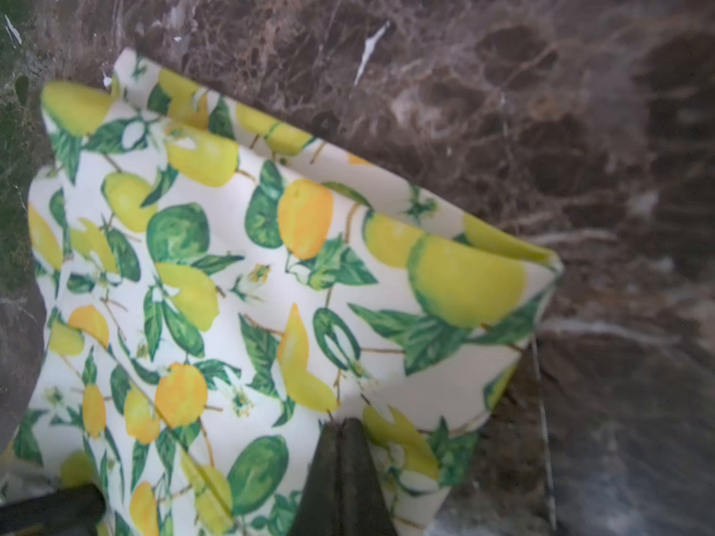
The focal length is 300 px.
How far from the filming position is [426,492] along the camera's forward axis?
83mm

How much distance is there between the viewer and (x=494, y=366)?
7.6 centimetres

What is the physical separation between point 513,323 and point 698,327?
0.038 metres

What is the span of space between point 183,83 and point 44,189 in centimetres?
8.7

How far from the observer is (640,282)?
7.3cm

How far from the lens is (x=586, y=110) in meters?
0.075

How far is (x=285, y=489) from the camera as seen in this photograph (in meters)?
0.094

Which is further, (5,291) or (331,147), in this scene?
(5,291)

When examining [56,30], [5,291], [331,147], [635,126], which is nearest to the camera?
[635,126]

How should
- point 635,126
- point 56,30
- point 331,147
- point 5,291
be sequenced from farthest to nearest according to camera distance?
1. point 5,291
2. point 56,30
3. point 331,147
4. point 635,126

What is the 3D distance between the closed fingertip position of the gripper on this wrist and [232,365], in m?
0.042

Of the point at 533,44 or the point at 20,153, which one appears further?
the point at 20,153

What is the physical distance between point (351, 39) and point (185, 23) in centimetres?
7.9

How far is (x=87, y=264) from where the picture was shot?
0.396 ft

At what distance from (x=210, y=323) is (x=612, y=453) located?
118 mm

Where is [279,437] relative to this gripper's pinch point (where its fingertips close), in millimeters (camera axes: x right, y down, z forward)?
(-20, 1, 2)

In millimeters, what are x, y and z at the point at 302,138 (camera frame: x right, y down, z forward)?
(-19, -41, 100)

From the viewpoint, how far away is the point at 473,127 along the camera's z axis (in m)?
0.084

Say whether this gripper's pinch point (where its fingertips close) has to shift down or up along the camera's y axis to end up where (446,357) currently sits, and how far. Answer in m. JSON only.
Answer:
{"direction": "up", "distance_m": 0.029}

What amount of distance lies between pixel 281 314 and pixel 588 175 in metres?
0.088

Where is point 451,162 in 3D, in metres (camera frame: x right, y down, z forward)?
(0.027, -0.028, 0.087)

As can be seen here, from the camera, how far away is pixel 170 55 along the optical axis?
0.124 m

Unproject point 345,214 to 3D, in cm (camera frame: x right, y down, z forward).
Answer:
(-0.3, -1.4, 8.1)

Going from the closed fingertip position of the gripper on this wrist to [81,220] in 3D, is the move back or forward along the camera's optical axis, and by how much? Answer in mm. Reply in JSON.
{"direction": "forward", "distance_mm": 20}

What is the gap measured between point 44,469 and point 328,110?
0.674 feet

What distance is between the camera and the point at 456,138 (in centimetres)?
8.6

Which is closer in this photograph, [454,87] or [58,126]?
[454,87]
